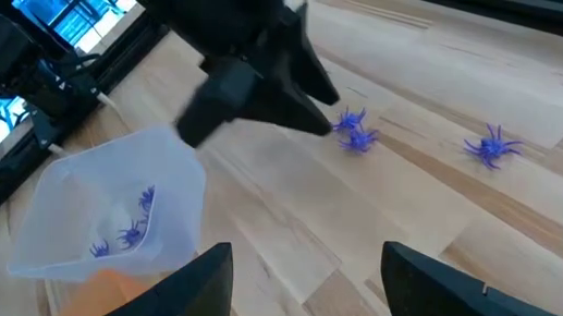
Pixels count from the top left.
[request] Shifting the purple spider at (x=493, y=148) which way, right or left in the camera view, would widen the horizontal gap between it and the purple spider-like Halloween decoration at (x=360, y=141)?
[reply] right
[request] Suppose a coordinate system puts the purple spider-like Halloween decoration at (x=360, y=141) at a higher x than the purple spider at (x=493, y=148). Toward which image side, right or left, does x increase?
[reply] left
